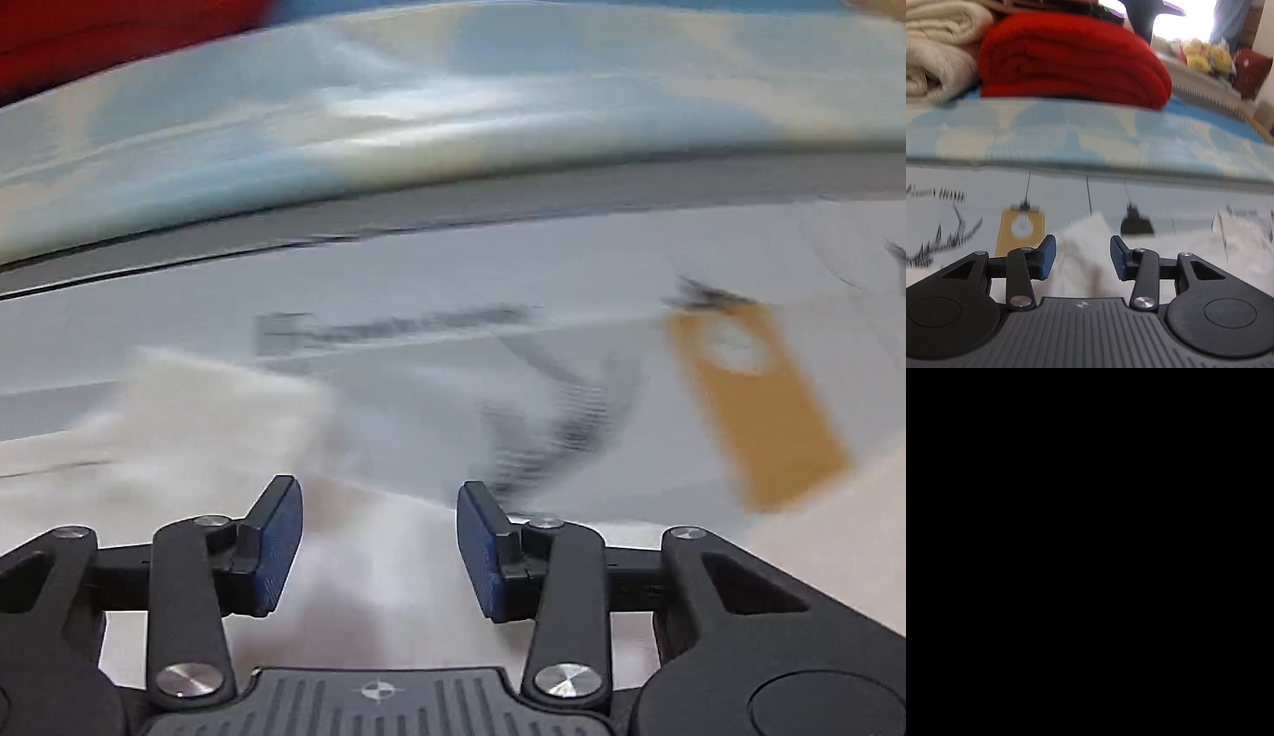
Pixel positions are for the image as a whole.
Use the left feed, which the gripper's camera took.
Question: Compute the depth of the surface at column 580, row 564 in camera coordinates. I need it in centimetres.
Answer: about 8.6 cm

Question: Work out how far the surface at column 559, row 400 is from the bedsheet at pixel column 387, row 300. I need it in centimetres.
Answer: about 9.8 cm

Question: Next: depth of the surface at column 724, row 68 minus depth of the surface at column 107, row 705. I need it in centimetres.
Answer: about 43.7 cm

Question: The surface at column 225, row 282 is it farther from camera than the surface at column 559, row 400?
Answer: yes

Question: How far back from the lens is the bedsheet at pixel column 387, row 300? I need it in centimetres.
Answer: about 30.9 cm

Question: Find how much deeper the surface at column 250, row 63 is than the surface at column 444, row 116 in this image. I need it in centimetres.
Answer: about 7.4 cm

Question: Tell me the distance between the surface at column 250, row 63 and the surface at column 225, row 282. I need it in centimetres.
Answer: about 26.9 cm

